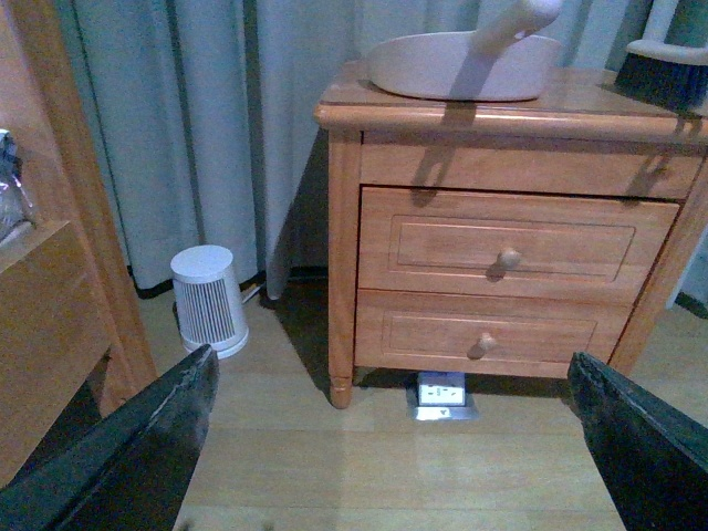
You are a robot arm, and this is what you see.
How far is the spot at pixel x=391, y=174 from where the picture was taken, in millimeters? 536 millimeters
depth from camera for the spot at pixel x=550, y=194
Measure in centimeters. 54.7 centimeters
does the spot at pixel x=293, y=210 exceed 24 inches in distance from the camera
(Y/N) Y
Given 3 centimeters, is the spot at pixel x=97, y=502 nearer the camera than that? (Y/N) N
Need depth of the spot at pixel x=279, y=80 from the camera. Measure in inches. 30.4 inches
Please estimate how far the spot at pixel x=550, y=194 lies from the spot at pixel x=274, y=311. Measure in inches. 25.2 inches
